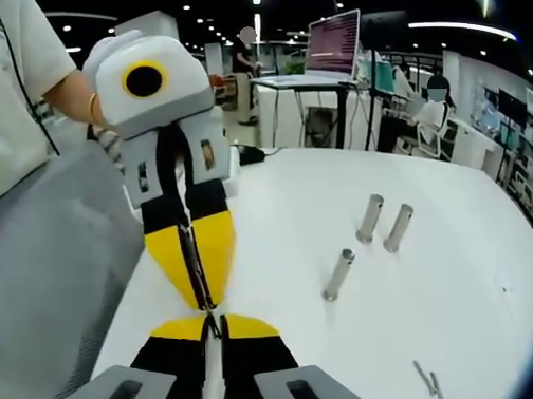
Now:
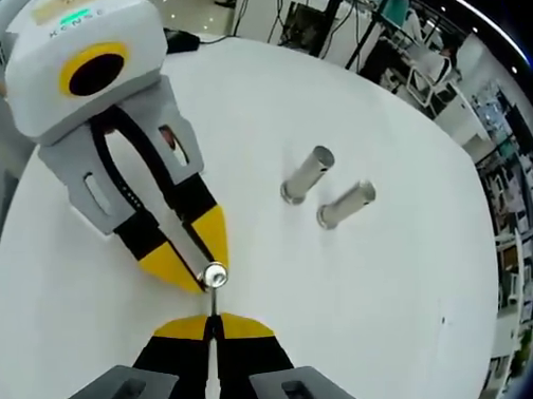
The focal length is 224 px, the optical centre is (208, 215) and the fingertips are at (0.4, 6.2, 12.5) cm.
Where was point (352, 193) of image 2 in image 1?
[400, 216]
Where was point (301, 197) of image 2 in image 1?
[371, 237]
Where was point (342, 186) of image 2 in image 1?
[393, 217]
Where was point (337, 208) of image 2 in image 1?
[395, 230]
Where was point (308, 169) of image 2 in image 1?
[369, 214]
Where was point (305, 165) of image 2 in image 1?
[367, 213]
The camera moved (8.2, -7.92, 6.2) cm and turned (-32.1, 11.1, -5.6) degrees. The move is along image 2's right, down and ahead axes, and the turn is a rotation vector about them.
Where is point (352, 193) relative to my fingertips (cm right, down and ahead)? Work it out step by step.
In image 1: (400, 216)
Lens distortion: too large to triangulate
Depth by eye ~ 14.9 cm
Right of the camera ~ 11.3 cm
Down from the camera ~ -1.8 cm
From the fingertips = (right, down, depth) - fingertips = (11.3, -1.8, 14.9) - (0.4, 6.2, 12.5) = (10.9, -8.0, 2.4) cm
Between the fingers? no
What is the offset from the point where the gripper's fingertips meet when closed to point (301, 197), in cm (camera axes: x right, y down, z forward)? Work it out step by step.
In image 1: (371, 237)
Lens distortion: too large to triangulate
Depth by eye ~ 19.5 cm
Right of the camera ~ 8.7 cm
Down from the camera ~ -1.7 cm
From the fingertips = (right, down, depth) - fingertips = (8.7, -1.7, 19.5) - (0.4, 6.2, 12.5) = (8.3, -7.9, 7.0) cm
Between the fingers? no
